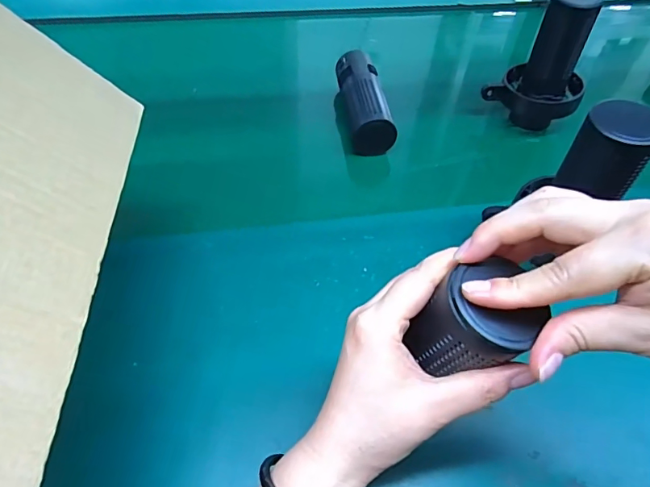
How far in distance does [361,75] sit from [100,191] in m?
0.407

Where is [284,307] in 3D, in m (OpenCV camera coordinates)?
(-0.037, 0.059, 0.410)

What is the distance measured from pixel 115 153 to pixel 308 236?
0.213m

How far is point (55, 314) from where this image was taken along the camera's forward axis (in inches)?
8.25

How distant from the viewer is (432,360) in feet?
0.799

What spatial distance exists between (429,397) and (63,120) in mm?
267

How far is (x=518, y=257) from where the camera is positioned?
239mm

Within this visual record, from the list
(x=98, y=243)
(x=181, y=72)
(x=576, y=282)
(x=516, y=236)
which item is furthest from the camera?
(x=181, y=72)

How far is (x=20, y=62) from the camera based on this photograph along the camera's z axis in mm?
270

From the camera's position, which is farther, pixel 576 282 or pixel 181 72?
pixel 181 72

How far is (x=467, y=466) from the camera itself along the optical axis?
0.329 metres

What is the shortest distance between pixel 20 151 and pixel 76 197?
3.5cm

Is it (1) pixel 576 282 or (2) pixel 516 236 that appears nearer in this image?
(1) pixel 576 282

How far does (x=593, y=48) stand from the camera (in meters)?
2.063

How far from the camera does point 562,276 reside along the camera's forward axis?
0.197 meters

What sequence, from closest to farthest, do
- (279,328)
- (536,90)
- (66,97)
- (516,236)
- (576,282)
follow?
(576,282) < (516,236) < (66,97) < (279,328) < (536,90)

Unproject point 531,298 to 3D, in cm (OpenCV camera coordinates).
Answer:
(9.4, 2.5, 20.3)

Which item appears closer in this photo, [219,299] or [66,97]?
[66,97]

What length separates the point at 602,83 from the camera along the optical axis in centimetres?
210.0

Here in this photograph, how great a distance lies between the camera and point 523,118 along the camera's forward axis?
60.4 centimetres

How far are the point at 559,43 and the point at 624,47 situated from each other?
1909mm

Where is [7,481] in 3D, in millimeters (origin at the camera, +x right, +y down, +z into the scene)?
(-117, 88, 165)

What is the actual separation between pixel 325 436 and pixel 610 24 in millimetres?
2425
